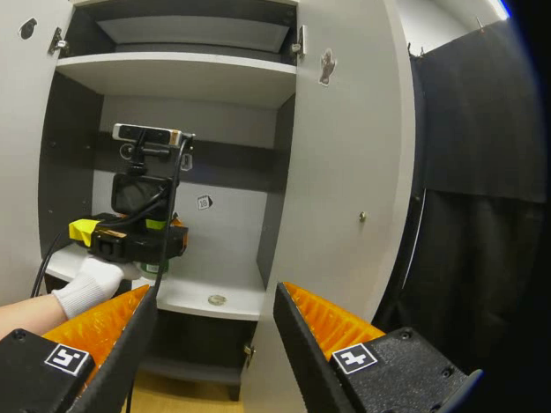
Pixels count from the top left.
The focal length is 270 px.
Say the depth of point <400, 287>.
(1) 528.2 cm
(2) 244.8 cm
(3) 113.4 cm
3

Checking: how far is point <121, 256> from point <365, 108>?
(1) 15.3 cm
(2) 31.3 cm
2

Need depth of point <115, 108> from the camera.
(1) 33.2 cm
(2) 56.0 cm
2

Find the distance between point <180, 10> and the camera.
(1) 37.2 cm
(2) 62.9 cm
1

